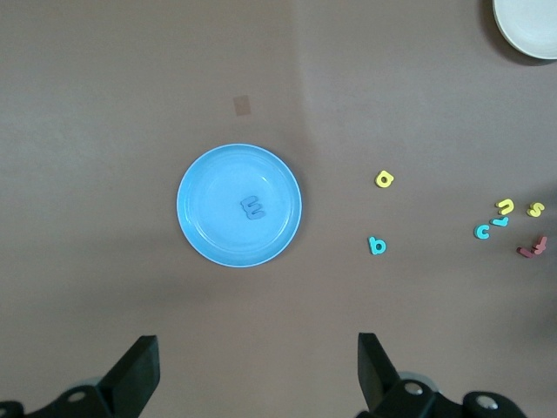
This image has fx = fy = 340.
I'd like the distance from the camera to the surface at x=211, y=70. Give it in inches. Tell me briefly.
20.8 inches, roughly.
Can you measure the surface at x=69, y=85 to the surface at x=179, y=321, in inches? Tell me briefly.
Looks like 16.7 inches.
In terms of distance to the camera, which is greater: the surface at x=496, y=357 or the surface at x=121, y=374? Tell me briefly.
The surface at x=496, y=357 is more distant.
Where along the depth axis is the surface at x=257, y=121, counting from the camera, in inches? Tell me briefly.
The depth is 21.3 inches.
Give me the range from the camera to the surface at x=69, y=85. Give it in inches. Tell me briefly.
20.7 inches from the camera.
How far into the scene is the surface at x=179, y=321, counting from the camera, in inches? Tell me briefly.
Its depth is about 23.0 inches.
